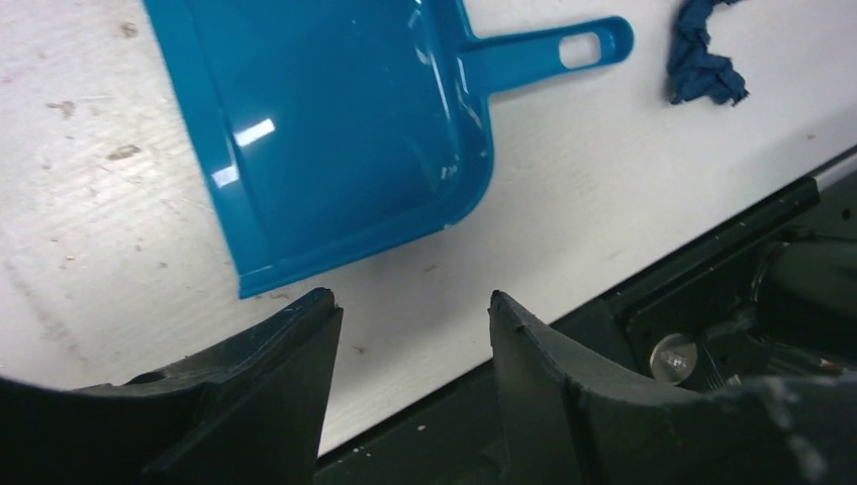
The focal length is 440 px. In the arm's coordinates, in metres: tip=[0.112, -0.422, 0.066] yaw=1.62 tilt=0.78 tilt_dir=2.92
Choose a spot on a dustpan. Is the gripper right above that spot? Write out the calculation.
Dustpan: pixel (335, 132)
Where the gripper would land: (386, 269)
Error right in the picture ≈ -0.022 m
Error up in the picture ≈ 0.059 m
Picture right, in the arm's axes = (cos(yaw), sin(yaw)) = (cos(1.62), sin(1.62)) = (-0.049, 0.999)
Picture up, in the arm's axes = (-sin(yaw), cos(yaw)) = (-0.999, -0.049)
Move = error right × picture right + error up × picture up = -0.022 × (-0.049, 0.999) + 0.059 × (-0.999, -0.049) = (-0.058, -0.025) m
Target = tip + move = (0.112, -0.422) + (-0.058, -0.025) = (0.054, -0.447) m
Distance to move = √((-0.058)² + (-0.025)²) = 0.063 m
Lined up (within 0.02 m)? 0.063 ≥ 0.02, so no
